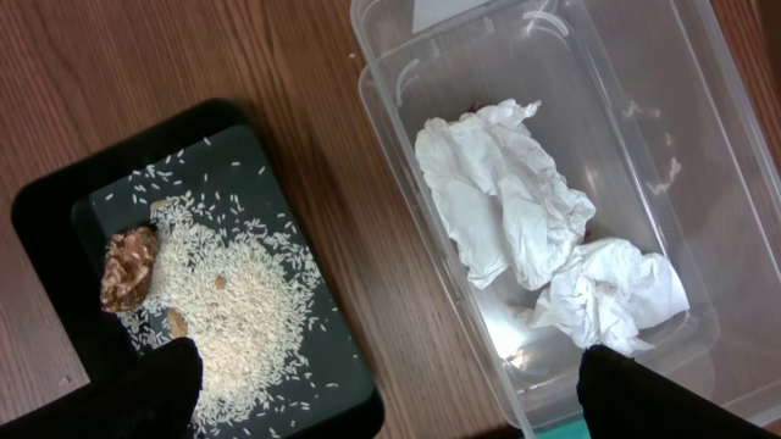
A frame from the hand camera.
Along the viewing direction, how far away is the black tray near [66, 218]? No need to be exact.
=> 312 millimetres
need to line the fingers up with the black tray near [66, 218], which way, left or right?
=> Left
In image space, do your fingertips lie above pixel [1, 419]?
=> Yes
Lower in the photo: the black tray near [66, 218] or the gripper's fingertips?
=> The gripper's fingertips
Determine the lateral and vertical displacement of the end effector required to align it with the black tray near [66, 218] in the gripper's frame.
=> Left 259 millimetres and down 64 millimetres
